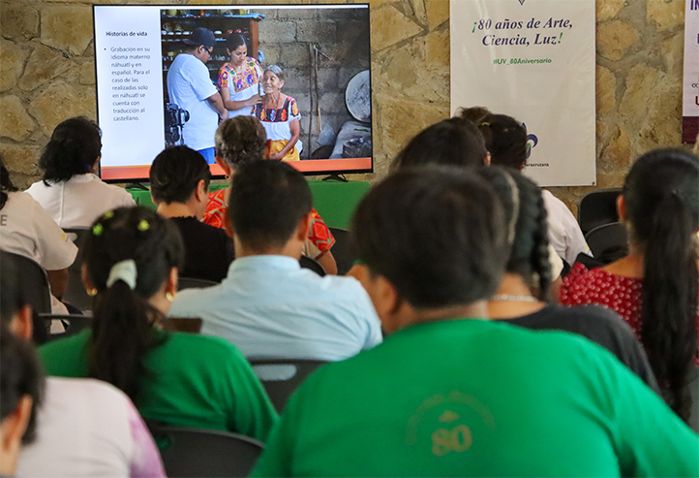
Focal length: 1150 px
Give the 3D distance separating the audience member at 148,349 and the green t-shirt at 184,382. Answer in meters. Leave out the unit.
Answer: 0.09
